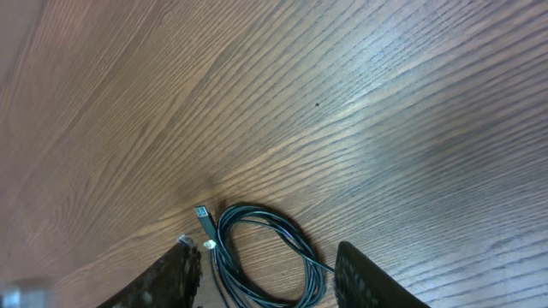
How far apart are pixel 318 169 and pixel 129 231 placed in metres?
0.339

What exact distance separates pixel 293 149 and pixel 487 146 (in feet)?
0.546

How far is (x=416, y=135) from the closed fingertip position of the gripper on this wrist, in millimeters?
198

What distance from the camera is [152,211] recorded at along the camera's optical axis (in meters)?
0.411

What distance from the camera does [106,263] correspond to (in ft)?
1.634

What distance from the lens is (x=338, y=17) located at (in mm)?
246

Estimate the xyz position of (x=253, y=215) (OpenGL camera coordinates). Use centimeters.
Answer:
(-2.1, -7.3, -32.6)

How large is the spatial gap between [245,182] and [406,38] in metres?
0.217

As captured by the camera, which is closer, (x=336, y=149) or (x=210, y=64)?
(x=336, y=149)

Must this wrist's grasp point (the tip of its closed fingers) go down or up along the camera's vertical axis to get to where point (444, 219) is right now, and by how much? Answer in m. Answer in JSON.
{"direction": "down", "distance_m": 0.024}

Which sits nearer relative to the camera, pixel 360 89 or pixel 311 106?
pixel 360 89

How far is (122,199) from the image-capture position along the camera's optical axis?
437 mm

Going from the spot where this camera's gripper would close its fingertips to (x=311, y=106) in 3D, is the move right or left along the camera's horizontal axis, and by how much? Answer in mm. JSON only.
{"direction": "right", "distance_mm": 39}

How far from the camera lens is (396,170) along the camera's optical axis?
253mm

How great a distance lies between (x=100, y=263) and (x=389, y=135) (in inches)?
21.28

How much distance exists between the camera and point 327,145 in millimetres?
276

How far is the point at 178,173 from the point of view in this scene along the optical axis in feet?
1.219

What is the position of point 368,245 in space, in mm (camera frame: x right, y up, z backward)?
(98, -93, -279)

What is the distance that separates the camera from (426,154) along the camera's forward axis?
239 mm

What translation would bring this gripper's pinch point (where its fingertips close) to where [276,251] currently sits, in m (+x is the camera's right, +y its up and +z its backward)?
(0.006, -0.082, -0.235)

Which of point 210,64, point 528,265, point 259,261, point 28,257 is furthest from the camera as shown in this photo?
point 28,257

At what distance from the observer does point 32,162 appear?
1.764 ft

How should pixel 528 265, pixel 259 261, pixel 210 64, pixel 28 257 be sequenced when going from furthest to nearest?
pixel 28 257 → pixel 259 261 → pixel 210 64 → pixel 528 265

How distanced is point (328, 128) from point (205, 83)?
15.2 cm

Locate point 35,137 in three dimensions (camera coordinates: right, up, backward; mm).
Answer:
(-439, 29, -511)

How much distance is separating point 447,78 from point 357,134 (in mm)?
84
